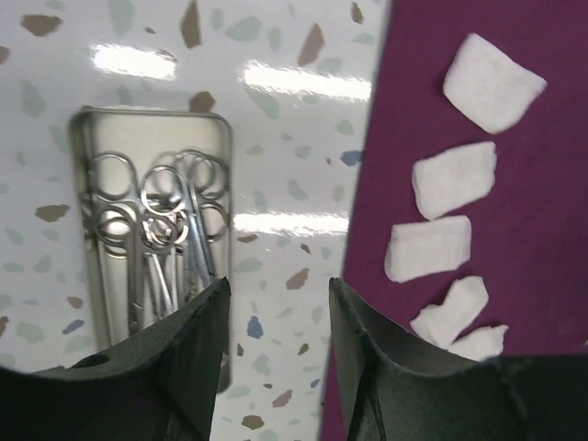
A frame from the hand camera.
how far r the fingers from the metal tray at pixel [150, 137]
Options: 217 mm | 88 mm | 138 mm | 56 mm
138 mm
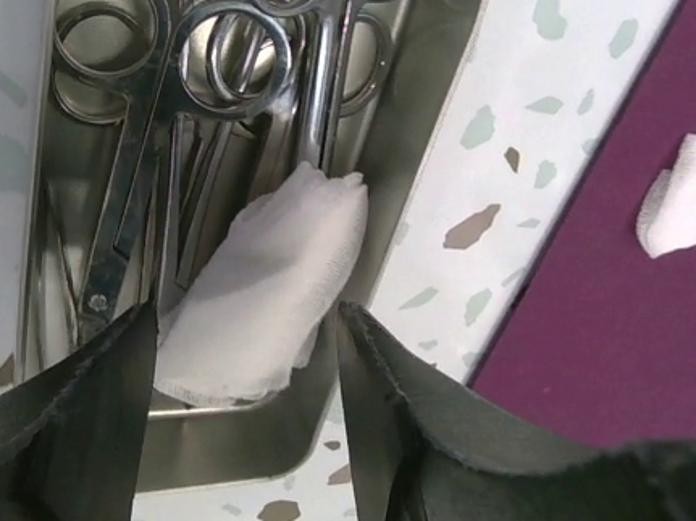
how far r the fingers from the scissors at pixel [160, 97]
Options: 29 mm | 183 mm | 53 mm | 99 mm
53 mm
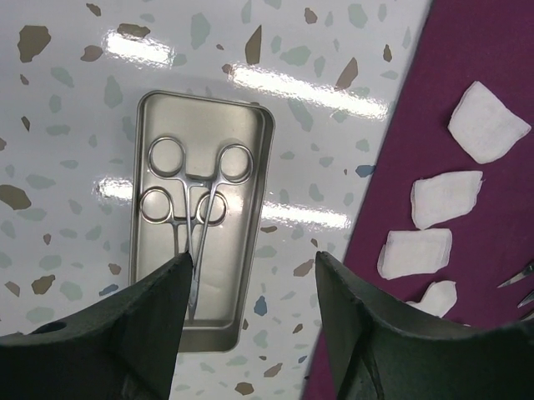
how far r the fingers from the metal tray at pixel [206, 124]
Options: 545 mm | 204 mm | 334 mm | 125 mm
125 mm
